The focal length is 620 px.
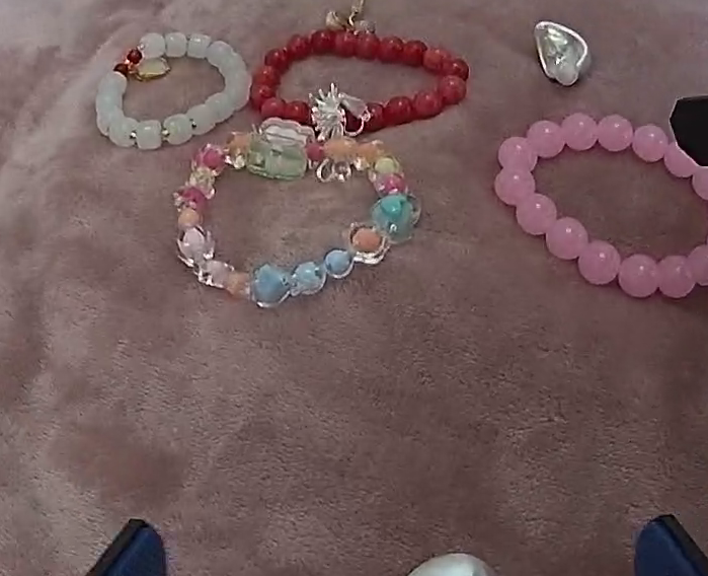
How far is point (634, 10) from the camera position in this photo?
0.225m

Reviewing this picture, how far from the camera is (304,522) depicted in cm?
13.0

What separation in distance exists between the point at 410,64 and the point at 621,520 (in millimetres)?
170

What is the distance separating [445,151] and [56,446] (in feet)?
0.466

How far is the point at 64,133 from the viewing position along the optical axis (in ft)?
0.713

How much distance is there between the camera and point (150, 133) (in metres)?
0.202

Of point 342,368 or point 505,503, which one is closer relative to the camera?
point 505,503

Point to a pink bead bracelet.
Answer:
(621, 206)

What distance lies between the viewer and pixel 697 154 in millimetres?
139

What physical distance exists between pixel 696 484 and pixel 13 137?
0.272 metres

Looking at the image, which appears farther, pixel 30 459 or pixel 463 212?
pixel 463 212

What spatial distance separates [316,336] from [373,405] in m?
0.023

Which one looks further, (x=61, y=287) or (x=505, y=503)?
(x=61, y=287)

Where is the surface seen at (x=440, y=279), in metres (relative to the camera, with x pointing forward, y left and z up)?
(0.161, -0.022, 0.002)

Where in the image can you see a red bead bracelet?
(360, 82)

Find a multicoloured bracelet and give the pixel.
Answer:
[294, 210]

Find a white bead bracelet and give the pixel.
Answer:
(170, 89)

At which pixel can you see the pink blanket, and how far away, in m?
(3,425), 0.152 m

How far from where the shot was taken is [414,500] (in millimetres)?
131

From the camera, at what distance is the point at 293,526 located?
0.129m

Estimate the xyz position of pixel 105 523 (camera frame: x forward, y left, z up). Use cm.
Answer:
(13.2, 6.0, -5.4)

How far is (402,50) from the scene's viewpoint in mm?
219
